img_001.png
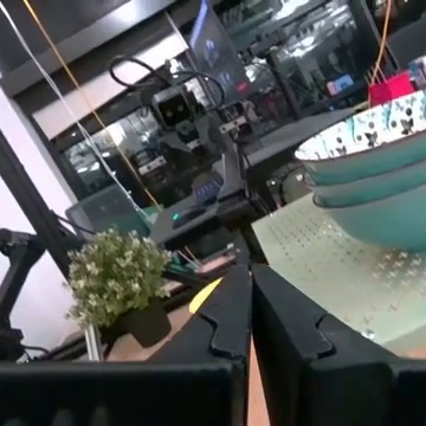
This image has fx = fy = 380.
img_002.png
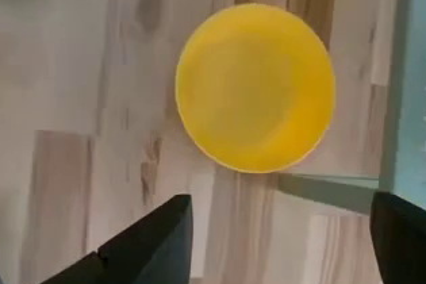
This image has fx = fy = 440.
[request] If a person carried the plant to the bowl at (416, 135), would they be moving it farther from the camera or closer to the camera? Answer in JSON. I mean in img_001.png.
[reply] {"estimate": "closer"}
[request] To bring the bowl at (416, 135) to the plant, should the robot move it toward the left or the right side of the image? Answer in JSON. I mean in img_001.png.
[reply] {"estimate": "left"}
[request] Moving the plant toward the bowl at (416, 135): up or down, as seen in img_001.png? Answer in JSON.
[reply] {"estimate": "up"}
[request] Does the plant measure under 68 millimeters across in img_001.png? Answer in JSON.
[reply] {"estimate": false}
